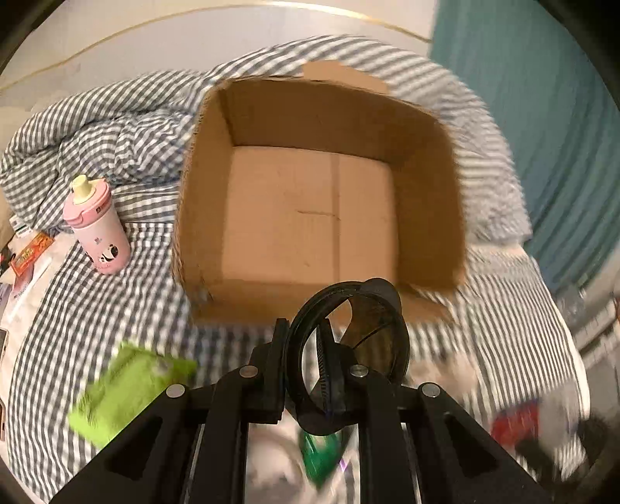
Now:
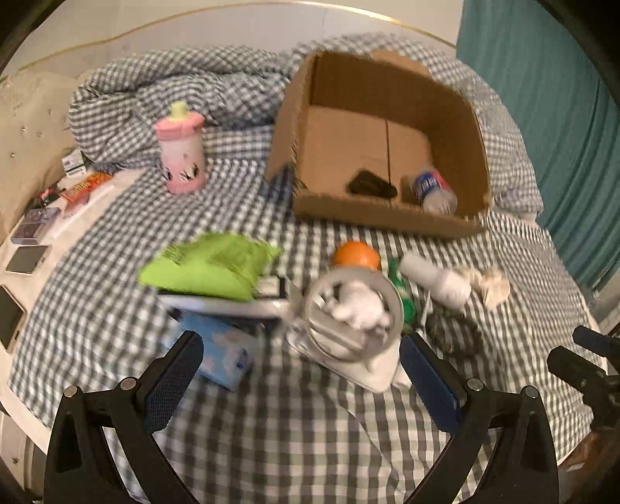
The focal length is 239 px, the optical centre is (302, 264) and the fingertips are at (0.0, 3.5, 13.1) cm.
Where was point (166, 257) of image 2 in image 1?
[80, 409]
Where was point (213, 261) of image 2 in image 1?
[114, 424]
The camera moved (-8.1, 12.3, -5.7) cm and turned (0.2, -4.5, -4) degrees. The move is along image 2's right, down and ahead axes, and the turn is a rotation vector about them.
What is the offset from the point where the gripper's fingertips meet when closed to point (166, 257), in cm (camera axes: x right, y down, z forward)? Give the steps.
Same point in image 1: (80, 409)
Lens distortion: too large to triangulate
Estimated depth ~ 17.9 cm
Right of the camera ~ -11.5 cm
Down from the camera ~ -0.6 cm
Offset = (right, down, depth) - fingertips = (-11.5, -0.6, 17.9) - (0.0, 3.5, 13.1) = (-11.5, -4.1, 4.8) cm
If I closed now, would that point be between the fingertips? no
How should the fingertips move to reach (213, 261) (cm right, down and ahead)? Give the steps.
Same point in image 1: (114, 424)
Lens distortion: too large to triangulate
Estimated depth ~ 18.3 cm
Right of the camera ~ -7.1 cm
Down from the camera ~ -0.2 cm
Offset = (right, down, depth) - fingertips = (-7.1, -0.2, 18.3) - (0.0, 3.5, 13.1) = (-7.1, -3.7, 5.2) cm
If I closed now, would that point be between the fingertips? no
